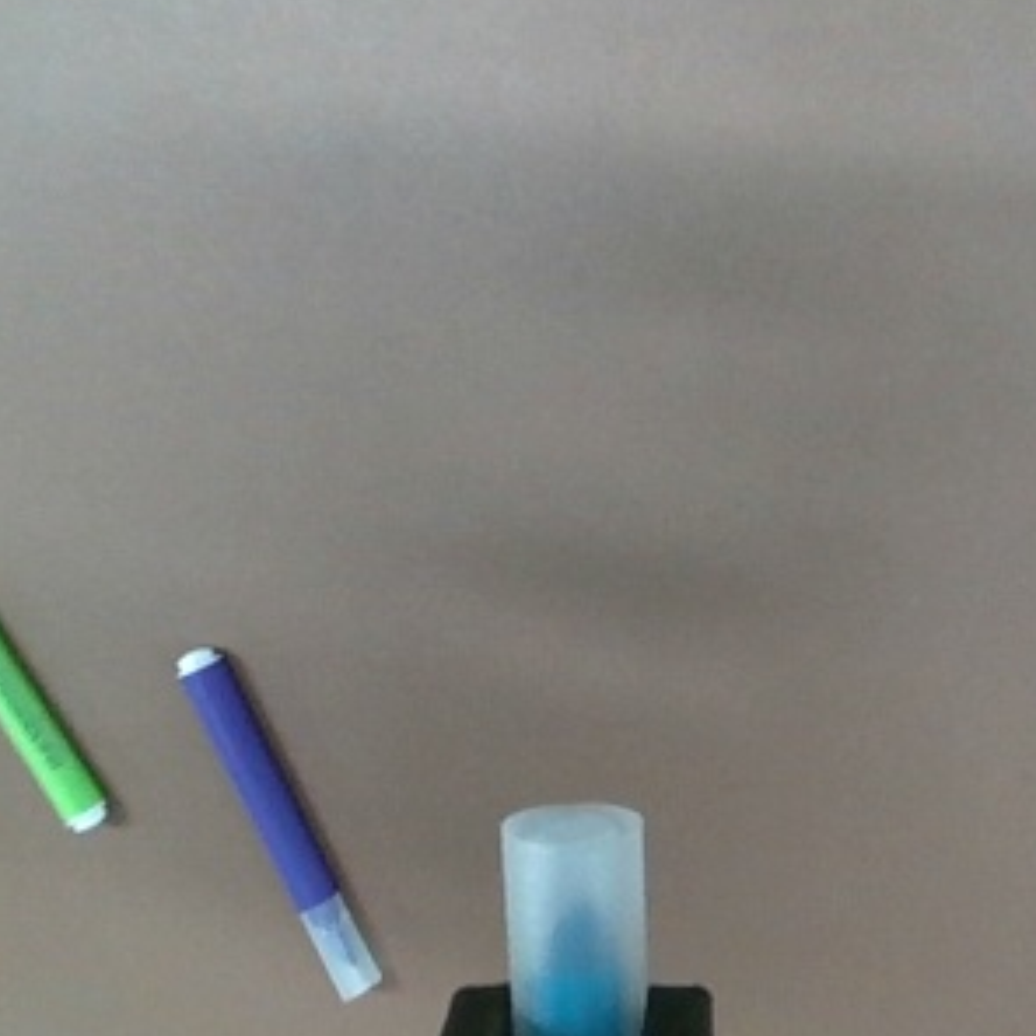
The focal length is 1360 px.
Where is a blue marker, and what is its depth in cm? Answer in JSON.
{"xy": [208, 673], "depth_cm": 45.7}
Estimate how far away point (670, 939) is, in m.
0.43
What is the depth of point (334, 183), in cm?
40.5
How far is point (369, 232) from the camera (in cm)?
40.5
